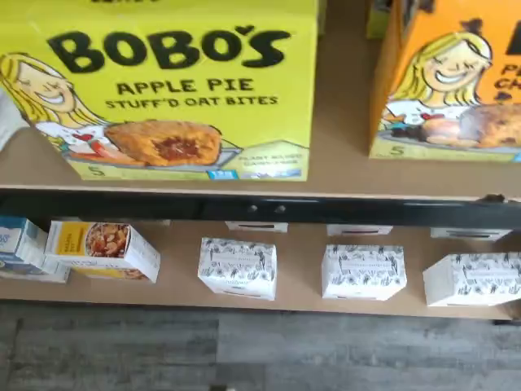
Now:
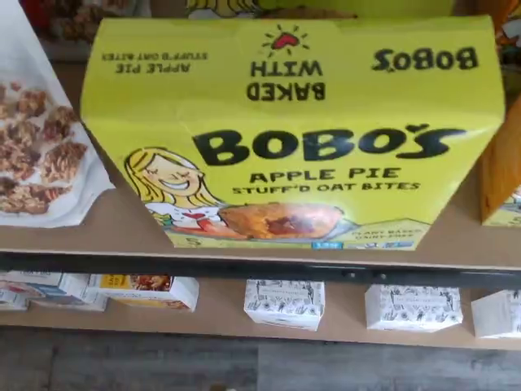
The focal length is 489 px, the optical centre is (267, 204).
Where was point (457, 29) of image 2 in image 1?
out of view
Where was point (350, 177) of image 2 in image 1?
[211, 90]
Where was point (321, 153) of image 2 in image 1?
[172, 60]
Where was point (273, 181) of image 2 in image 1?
[140, 93]
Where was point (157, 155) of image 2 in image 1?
[22, 63]
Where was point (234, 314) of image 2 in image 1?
[192, 283]
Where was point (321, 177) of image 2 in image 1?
[184, 90]
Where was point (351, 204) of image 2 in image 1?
[224, 123]
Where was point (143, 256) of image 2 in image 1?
[53, 189]
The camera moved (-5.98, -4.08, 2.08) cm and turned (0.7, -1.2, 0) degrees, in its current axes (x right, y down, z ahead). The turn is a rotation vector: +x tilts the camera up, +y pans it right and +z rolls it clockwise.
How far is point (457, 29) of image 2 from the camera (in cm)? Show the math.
Same point in image 1: out of view, so can't triangulate
Estimated depth: about 18.2 cm
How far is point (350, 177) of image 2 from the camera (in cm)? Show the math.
Same point in image 1: (211, 90)
Lens distortion: small
Corrected for the turn = (211, 90) rotated by (-0.7, 1.2, 0) degrees = (221, 97)
Disparity in x = 221 - 350 = -129 px
Pixels from centre = 221 - 267 = -46 px
Depth = (focal length * move right - pixels from centre * move ahead) / disparity = (489 * (-5.98) - (-46) * 2.08) / (-129) = (-2924.22 - (-95.68)) / (-129) = -2828.54 / (-129) = 21.9 cm
